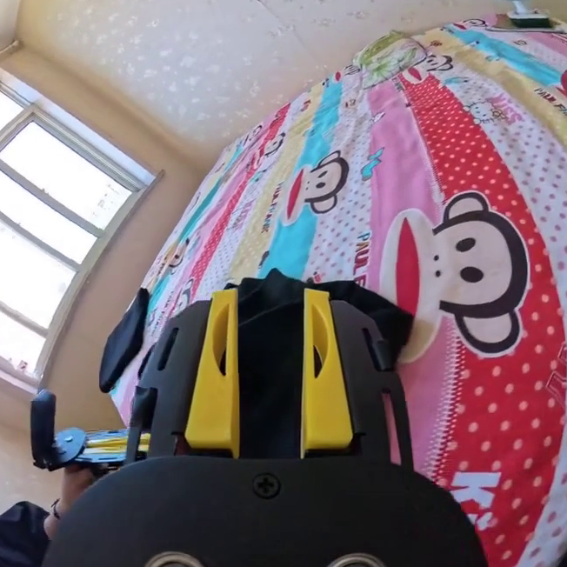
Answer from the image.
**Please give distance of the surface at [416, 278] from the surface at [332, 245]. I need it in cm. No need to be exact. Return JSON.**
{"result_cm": 18}

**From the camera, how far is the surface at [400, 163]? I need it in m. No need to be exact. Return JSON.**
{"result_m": 0.41}

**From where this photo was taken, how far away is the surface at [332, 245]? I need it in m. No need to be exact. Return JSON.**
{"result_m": 0.43}

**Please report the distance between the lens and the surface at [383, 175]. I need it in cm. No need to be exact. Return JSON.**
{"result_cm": 43}

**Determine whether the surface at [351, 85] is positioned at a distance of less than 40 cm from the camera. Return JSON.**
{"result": false}

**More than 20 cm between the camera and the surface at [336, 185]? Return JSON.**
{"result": true}

